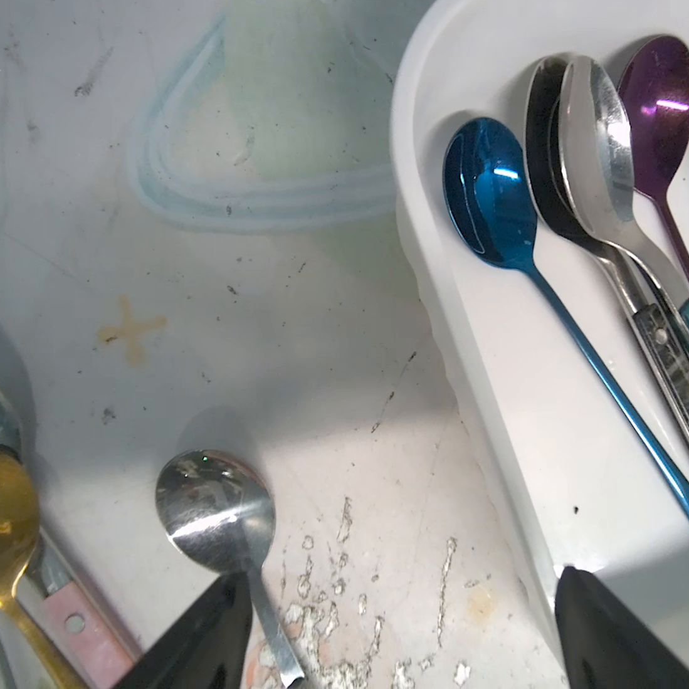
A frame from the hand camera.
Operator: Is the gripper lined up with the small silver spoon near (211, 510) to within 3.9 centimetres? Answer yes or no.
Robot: no
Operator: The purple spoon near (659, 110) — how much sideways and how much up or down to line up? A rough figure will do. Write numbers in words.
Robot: right ten centimetres, then up nine centimetres
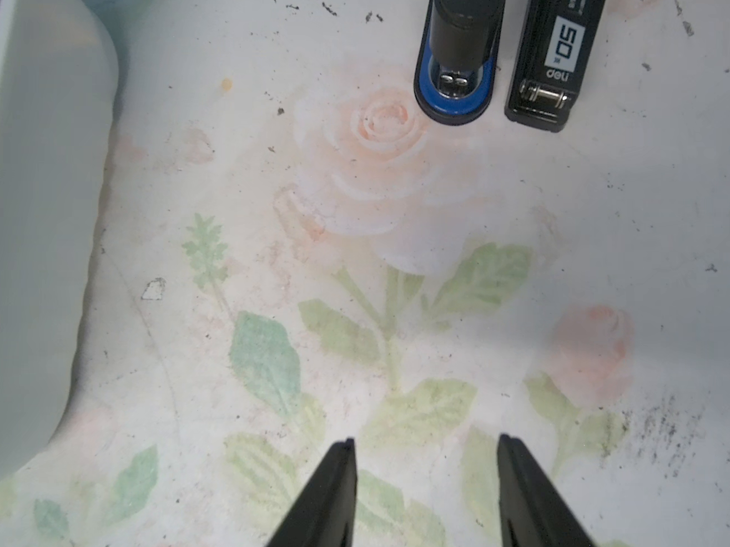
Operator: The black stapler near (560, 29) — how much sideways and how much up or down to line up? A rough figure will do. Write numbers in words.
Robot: right six centimetres, then up nine centimetres
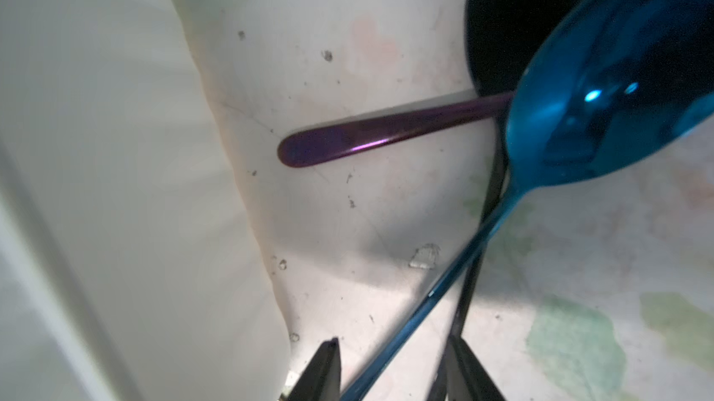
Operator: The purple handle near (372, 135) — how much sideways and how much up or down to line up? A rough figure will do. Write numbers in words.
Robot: left zero centimetres, then up six centimetres
